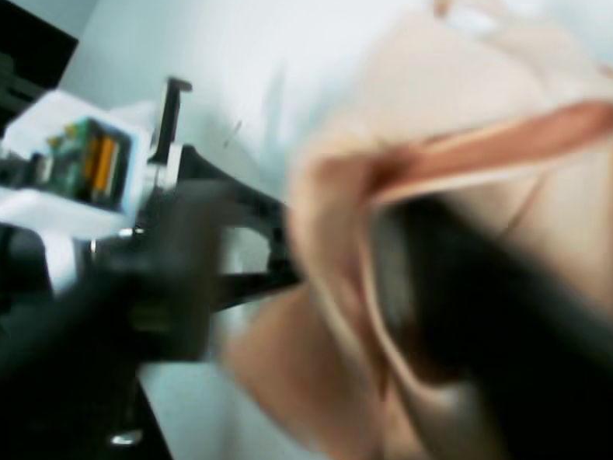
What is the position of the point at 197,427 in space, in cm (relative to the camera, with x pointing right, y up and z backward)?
(-6.6, -12.1, -25.9)

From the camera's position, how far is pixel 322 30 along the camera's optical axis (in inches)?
11.33

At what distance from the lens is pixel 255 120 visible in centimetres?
31.1

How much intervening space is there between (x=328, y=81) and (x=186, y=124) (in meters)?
0.152

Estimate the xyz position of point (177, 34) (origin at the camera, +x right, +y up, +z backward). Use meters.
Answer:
(-0.131, 0.198, -0.435)

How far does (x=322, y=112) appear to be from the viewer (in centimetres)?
26.8

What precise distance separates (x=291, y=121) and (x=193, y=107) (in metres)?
0.129

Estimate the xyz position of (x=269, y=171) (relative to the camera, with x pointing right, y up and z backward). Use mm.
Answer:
(-24, 39, -282)

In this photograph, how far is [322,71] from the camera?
278 millimetres

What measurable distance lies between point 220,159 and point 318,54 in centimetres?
10.4

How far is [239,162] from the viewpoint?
30.6 centimetres

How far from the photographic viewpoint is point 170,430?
27.4 centimetres

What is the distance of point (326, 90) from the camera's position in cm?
27.1

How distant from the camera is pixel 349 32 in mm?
272

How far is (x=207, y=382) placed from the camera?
26.5 cm

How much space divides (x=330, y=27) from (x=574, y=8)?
5.82 inches
